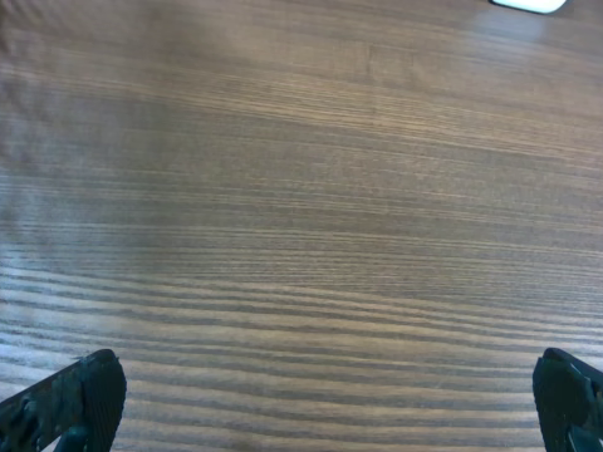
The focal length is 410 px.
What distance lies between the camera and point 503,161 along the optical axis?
0.930ft

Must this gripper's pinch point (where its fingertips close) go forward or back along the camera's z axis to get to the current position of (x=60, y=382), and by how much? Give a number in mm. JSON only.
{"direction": "back", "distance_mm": 17}

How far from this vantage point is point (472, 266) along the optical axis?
9.18 inches

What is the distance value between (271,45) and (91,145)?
152 millimetres

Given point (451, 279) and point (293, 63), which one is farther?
point (293, 63)

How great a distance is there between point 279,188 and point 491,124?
7.07 inches

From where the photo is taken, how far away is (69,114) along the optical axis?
0.251 m

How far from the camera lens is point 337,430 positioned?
0.588ft

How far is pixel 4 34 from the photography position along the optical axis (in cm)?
27.9

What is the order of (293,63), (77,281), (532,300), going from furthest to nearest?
(293,63) > (532,300) > (77,281)

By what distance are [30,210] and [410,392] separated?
20.9 cm

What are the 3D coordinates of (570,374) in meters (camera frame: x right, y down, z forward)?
(0.055, 0.030, 0.078)

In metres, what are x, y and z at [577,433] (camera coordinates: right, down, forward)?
(0.056, 0.042, 0.078)

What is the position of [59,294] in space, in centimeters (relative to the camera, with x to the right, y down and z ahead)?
(-11.0, 3.1, 19.5)

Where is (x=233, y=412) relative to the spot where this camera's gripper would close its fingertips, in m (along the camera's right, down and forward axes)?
(-0.036, 0.047, 0.083)

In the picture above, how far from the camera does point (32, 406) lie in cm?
7.1

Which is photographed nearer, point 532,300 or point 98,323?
point 98,323

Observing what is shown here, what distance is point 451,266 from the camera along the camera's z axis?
231 millimetres

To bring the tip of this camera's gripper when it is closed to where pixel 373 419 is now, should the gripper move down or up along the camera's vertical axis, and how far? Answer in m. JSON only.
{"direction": "down", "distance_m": 0.055}

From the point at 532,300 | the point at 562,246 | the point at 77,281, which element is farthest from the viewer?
the point at 562,246

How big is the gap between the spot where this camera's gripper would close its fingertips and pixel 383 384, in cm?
11.0

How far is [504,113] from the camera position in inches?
12.30

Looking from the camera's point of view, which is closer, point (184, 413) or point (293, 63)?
point (184, 413)

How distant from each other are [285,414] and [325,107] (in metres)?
0.199

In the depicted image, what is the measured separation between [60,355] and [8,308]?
3.4 centimetres

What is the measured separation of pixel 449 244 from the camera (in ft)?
0.784

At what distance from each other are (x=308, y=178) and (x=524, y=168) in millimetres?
161
